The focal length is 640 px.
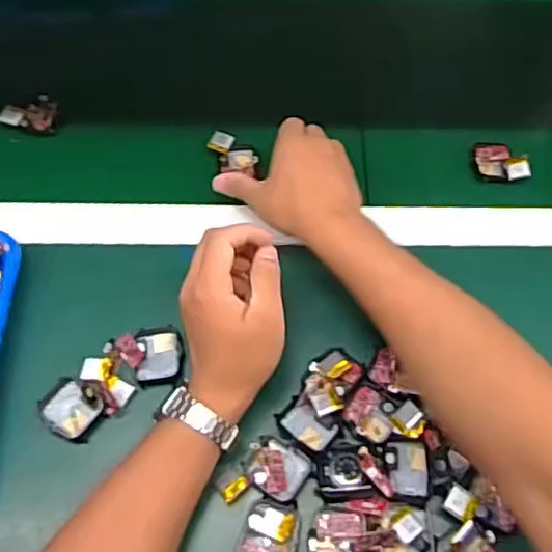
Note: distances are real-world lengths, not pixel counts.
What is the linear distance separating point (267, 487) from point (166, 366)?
0.124 meters

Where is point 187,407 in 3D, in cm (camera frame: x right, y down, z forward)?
(-5.9, 8.8, 44.5)

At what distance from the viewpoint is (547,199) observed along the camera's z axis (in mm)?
576

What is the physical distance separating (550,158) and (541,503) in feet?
1.116

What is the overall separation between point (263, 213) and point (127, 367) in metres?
0.159

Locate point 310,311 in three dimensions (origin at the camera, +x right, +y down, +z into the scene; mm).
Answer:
(30, 30, 537)

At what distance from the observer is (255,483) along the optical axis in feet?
1.521

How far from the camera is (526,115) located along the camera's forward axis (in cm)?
92.3

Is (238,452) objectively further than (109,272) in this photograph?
No

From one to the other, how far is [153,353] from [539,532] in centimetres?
30.3

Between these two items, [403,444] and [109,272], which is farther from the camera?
[109,272]

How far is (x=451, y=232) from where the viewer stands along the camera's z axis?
594 millimetres

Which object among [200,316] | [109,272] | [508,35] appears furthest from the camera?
[508,35]

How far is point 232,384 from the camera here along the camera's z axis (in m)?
0.446

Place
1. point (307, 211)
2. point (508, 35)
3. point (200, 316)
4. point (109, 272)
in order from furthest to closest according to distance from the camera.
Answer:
point (508, 35), point (109, 272), point (307, 211), point (200, 316)

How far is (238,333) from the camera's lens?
439mm

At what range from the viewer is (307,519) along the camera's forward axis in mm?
457

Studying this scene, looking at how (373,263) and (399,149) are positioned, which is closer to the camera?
(373,263)

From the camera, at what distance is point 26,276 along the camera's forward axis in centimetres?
53.4

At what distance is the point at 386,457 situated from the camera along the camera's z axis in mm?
463

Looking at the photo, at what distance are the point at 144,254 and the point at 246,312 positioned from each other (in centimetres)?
16.6

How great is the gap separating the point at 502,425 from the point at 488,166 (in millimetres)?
293

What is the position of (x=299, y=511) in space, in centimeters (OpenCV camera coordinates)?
(1.7, 16.4, 46.0)
